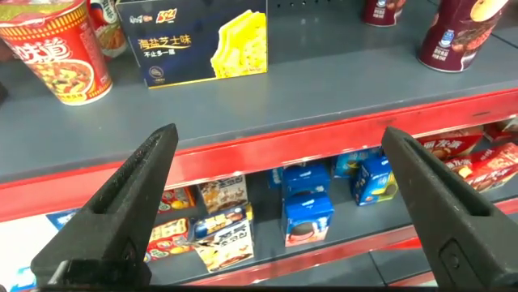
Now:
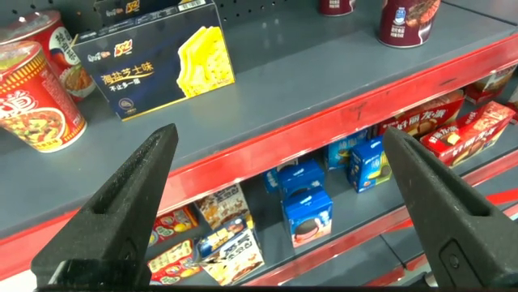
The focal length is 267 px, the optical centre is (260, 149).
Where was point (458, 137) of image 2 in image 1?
[470, 171]
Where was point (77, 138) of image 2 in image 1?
[101, 96]
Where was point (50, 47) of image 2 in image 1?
[91, 1]
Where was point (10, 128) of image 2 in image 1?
[40, 74]
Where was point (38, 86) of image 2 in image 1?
[75, 37]
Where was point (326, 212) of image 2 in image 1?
[325, 219]
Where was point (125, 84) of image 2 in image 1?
[159, 52]
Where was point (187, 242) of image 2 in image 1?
[182, 220]
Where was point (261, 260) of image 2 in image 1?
[251, 252]
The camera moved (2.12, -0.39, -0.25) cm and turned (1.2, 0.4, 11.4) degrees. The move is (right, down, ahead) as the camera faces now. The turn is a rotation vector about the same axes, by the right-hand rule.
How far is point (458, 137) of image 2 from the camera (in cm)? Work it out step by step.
In image 1: (470, 171)
Lens distortion: small
With the camera's turn undone = (470, 171) rotated by (-1.2, -0.4, -11.4) degrees = (468, 135)
Disparity in x = 468 - 458 = 10 px
Pixels from centre = 468 - 260 = 208 px
Depth = (focal length * move right - pixels from centre * move ahead) / disparity = (267 * 2.12 - 208 * (-0.25)) / 10 = (566.04 - (-52)) / 10 = 618.04 / 10 = 61.8 cm
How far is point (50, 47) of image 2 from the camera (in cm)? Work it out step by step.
In image 1: (91, 1)
Lens distortion: small
With the camera's turn undone = (91, 1) rotated by (-1.2, -0.4, -11.4) degrees = (65, 44)
Disparity in x = 65 - 50 = 15 px
Pixels from centre = 65 - 260 = -195 px
Depth = (focal length * move right - pixels from centre * move ahead) / disparity = (267 * 2.12 - (-195) * (-0.25)) / 15 = (566.04 - 48.75) / 15 = 517.29 / 15 = 34.5 cm
